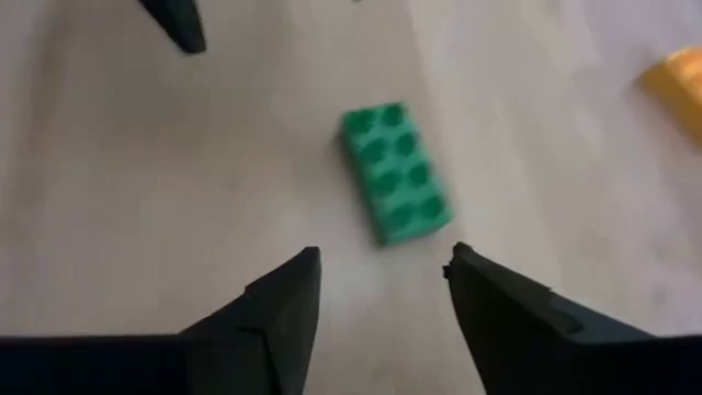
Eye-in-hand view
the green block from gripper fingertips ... 5.4cm
